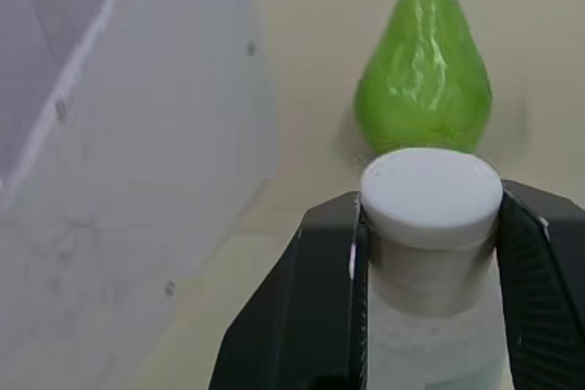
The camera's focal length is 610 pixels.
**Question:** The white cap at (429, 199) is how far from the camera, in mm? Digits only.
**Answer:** 91

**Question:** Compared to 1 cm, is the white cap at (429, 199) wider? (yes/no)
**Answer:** yes

